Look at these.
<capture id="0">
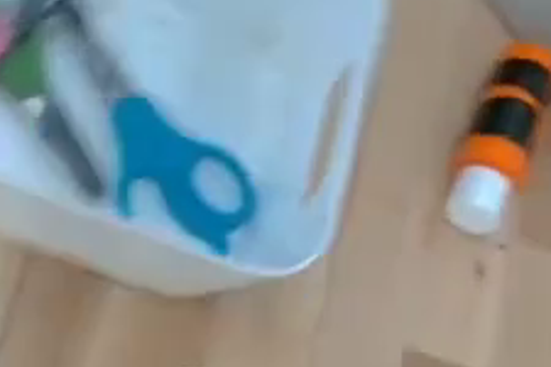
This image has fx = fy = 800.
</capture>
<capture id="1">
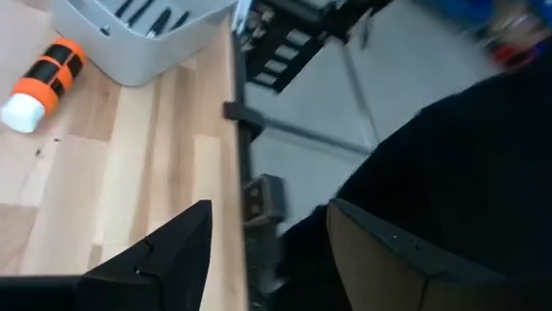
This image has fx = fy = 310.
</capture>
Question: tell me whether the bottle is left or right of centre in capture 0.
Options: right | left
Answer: right

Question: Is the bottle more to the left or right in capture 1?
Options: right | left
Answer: left

